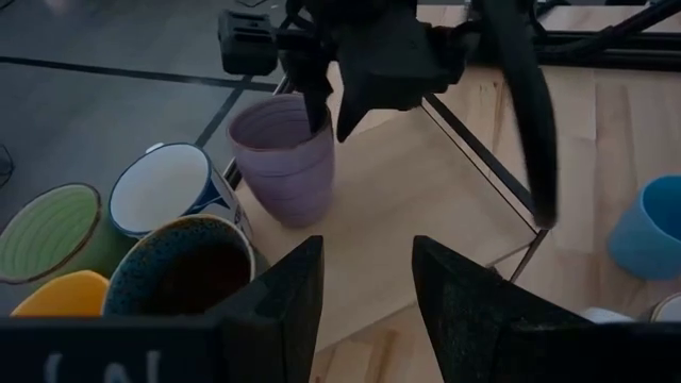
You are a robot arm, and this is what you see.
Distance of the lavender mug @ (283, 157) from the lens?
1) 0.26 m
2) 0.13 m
1) 0.26 m
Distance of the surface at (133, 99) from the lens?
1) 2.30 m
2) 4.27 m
1) 2.30 m
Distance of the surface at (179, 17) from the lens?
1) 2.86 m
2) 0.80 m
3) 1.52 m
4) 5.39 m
1) 2.86 m
